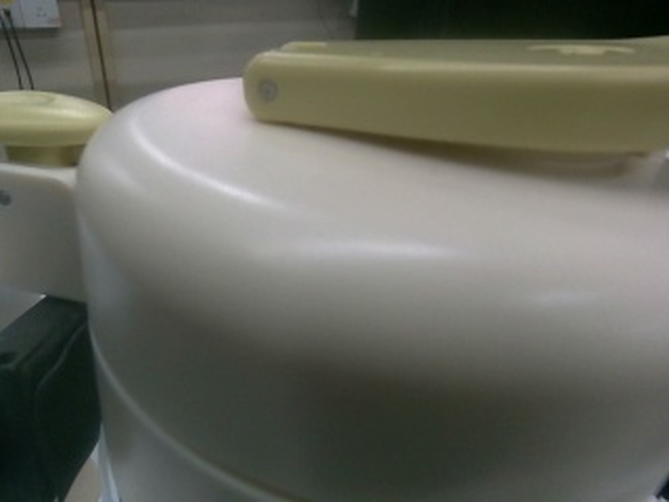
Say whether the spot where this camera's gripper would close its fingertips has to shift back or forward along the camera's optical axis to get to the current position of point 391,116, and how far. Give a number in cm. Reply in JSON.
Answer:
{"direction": "back", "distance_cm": 5.2}

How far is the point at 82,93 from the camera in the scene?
1.225m

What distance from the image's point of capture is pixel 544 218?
5.3 cm

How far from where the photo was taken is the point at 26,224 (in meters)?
0.074

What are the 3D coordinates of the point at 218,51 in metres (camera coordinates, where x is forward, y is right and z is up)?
(1.394, -0.366, 0.627)

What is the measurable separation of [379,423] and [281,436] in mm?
12

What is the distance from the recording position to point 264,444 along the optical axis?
0.053 m

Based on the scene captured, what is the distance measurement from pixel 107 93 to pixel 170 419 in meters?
1.451

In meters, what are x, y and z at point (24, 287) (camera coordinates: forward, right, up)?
(0.079, -0.058, -0.007)

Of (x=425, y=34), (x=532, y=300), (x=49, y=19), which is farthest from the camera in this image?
(x=425, y=34)

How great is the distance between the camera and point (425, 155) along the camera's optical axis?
0.063 m

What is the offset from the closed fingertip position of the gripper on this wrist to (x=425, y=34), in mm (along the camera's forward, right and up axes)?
(1180, 252, 614)

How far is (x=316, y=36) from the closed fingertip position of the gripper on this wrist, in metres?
1.623

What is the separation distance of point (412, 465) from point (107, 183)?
2.01 inches

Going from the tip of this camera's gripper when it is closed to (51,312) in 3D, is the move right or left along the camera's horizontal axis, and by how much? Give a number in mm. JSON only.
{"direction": "left", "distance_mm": 46}

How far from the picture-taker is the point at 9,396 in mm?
58

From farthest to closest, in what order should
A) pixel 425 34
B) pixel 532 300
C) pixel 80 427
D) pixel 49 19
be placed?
pixel 425 34 → pixel 49 19 → pixel 80 427 → pixel 532 300

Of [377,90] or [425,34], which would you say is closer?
[377,90]

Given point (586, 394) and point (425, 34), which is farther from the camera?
point (425, 34)

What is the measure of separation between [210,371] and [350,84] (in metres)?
0.041

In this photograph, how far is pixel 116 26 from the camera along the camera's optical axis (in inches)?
47.22

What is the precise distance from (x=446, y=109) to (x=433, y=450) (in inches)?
1.60

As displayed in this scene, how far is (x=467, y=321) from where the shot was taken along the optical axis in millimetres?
46

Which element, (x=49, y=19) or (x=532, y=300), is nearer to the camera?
(x=532, y=300)

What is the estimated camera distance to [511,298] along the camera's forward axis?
4.7 centimetres

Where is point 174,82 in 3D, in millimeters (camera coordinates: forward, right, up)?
(1370, -499, 525)
